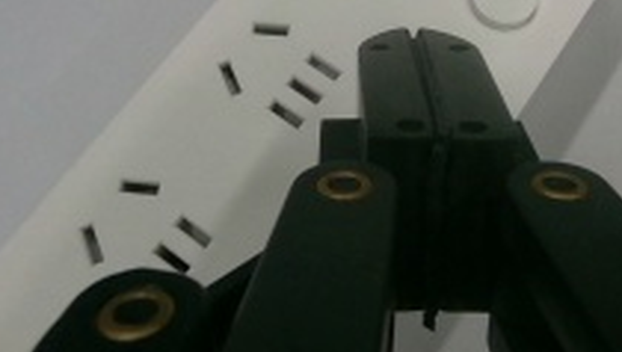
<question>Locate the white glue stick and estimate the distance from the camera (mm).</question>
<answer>White glue stick not found</answer>
